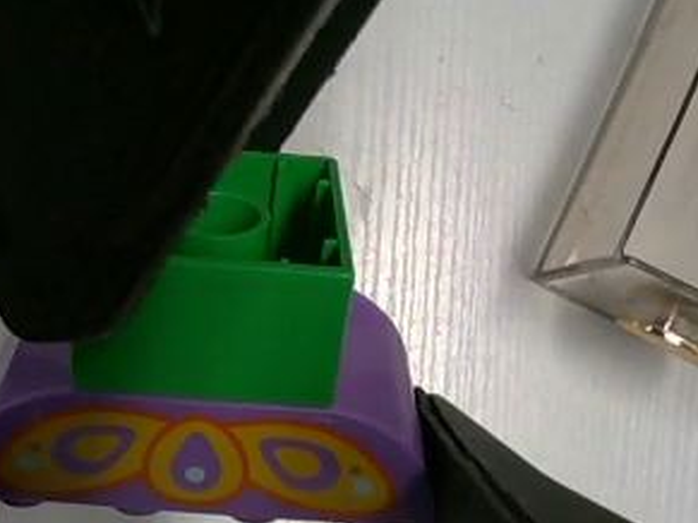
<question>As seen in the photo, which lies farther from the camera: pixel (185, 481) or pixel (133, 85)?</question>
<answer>pixel (185, 481)</answer>
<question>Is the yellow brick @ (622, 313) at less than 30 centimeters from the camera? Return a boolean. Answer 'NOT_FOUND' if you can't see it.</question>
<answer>NOT_FOUND</answer>
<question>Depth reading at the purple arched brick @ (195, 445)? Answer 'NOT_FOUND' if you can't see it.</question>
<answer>11.4 centimeters</answer>
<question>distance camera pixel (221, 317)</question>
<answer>10.7 centimeters</answer>
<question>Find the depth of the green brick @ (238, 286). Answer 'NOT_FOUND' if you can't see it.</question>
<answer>10.5 centimeters</answer>
